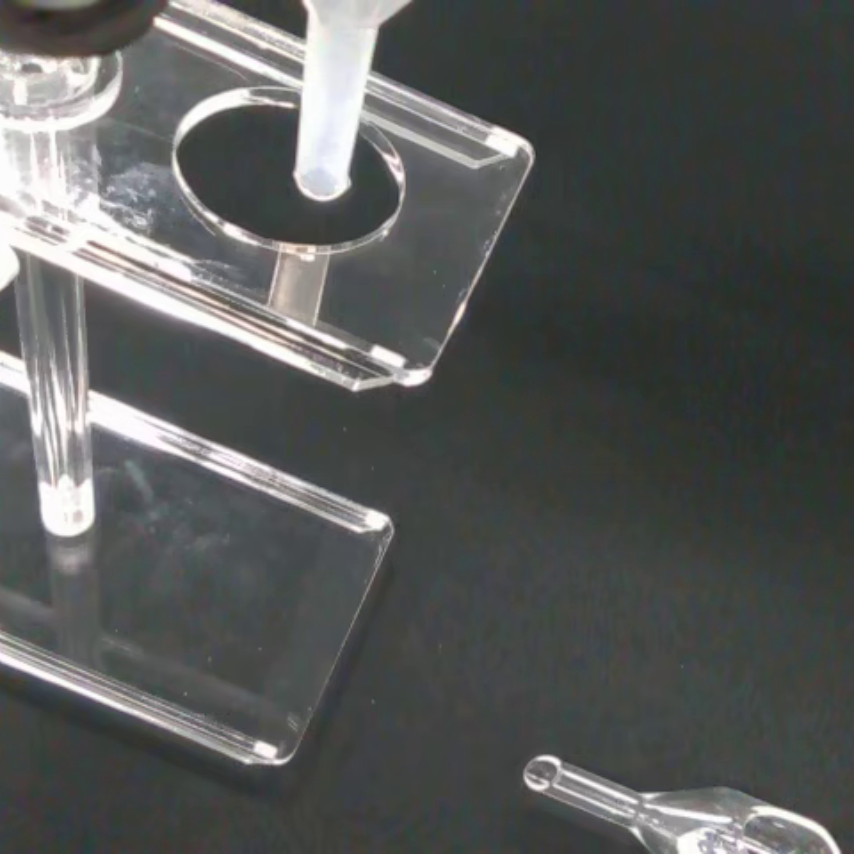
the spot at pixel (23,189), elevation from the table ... 17.9 cm
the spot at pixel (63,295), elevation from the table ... 11.5 cm
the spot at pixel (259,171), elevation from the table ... 18.3 cm
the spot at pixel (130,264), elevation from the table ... 17.8 cm
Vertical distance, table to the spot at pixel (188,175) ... 18.2 cm
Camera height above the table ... 33.6 cm
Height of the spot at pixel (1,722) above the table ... 0.0 cm
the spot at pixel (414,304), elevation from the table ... 18.3 cm
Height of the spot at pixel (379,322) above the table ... 18.3 cm
